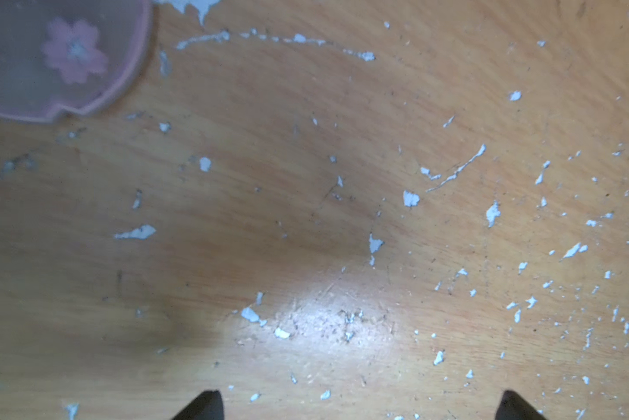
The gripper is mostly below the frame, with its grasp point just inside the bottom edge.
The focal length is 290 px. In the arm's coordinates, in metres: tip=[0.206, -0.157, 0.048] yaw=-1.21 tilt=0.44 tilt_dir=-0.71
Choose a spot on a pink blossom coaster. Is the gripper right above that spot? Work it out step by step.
Pink blossom coaster: at (36, 46)
Where the gripper would land: (311, 335)
Offset right in the picture ~ -0.075 m
Offset up in the picture ~ 0.101 m
Picture right, in the arm's axes = (cos(yaw), sin(yaw)) = (cos(-1.21), sin(-1.21)) = (0.353, -0.936)
Picture up, in the arm's axes = (-sin(yaw), cos(yaw)) = (0.936, 0.353)
Move = offset right * picture right + offset up * picture up = -0.075 * (0.353, -0.936) + 0.101 * (0.936, 0.353) = (0.068, 0.106) m
New position = tip + move = (0.206, -0.157) + (0.068, 0.106) = (0.274, -0.051) m
Length of the move = sqrt(0.068**2 + 0.106**2) = 0.126 m
Lined up (within 0.02 m)? 0.126 >= 0.02, so no
